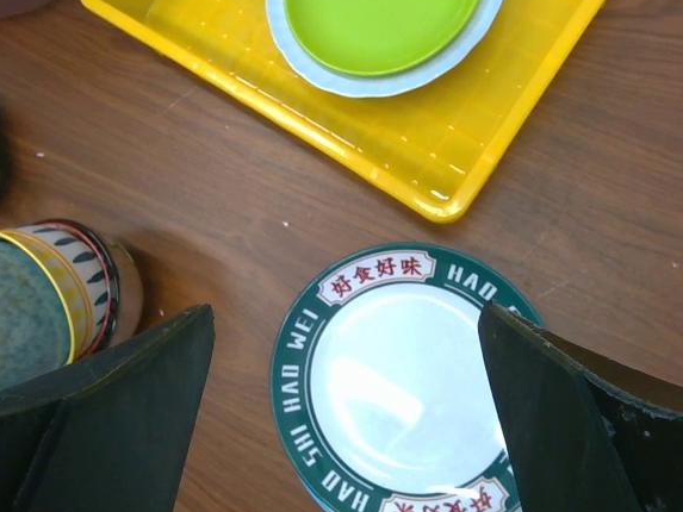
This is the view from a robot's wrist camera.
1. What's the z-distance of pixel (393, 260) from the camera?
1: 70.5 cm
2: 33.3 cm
2
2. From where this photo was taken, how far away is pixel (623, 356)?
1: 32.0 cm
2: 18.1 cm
1
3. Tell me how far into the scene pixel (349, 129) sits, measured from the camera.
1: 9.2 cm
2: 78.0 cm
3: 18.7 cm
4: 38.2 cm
4
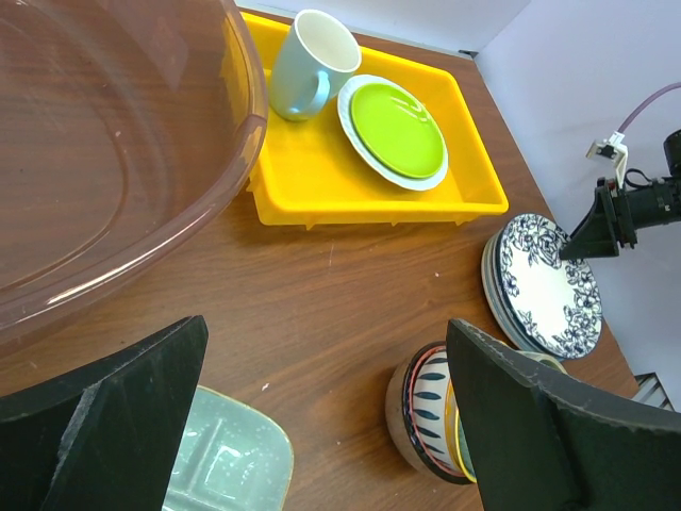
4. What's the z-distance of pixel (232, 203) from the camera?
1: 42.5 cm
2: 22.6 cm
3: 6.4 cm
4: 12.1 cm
1
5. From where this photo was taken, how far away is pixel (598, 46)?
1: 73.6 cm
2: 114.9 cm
1
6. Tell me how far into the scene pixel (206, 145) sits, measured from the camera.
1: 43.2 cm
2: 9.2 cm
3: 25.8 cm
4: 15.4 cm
1
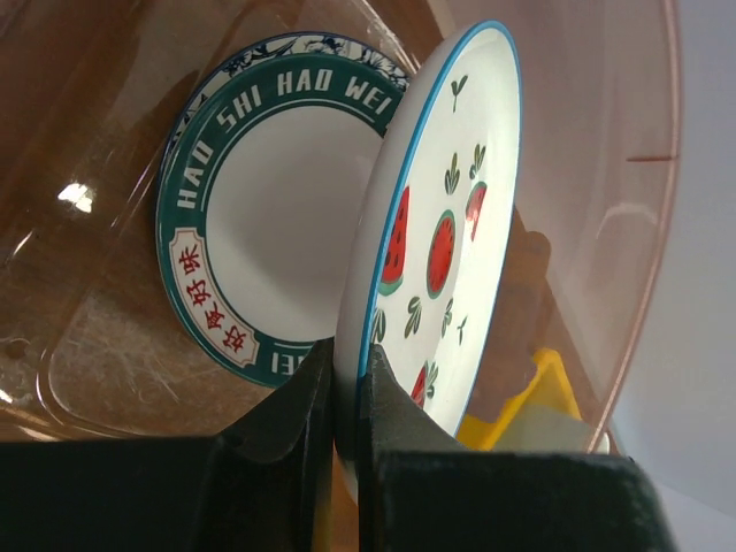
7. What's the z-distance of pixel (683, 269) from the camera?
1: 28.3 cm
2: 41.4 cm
2
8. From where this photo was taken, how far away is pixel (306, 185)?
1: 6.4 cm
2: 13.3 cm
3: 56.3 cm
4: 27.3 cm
4
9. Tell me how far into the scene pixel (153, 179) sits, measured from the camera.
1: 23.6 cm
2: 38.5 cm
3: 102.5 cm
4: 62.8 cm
1
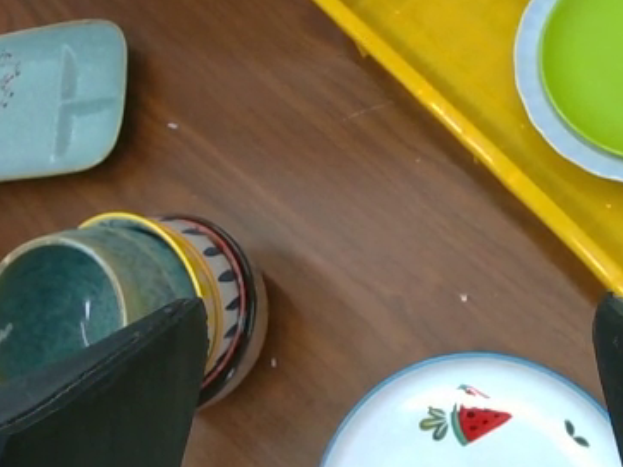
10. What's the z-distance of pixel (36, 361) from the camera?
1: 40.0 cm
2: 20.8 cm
1
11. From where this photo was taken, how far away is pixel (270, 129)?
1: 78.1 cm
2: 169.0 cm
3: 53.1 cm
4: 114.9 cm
3
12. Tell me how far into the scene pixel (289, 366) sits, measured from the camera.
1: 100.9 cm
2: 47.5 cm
2
